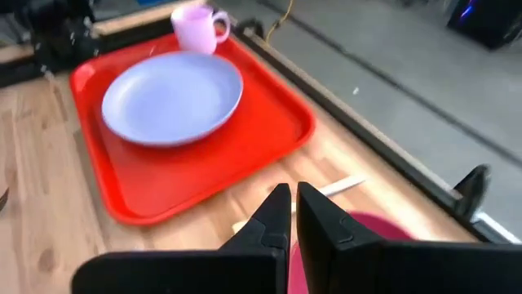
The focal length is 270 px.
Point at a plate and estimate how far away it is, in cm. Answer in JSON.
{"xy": [171, 99], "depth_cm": 52.5}
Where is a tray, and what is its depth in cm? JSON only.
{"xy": [157, 180], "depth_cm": 40.9}
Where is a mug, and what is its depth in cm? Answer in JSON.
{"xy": [192, 20], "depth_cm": 58.7}
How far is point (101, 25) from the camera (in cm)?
74.1
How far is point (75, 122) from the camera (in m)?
0.50
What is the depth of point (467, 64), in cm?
226.1
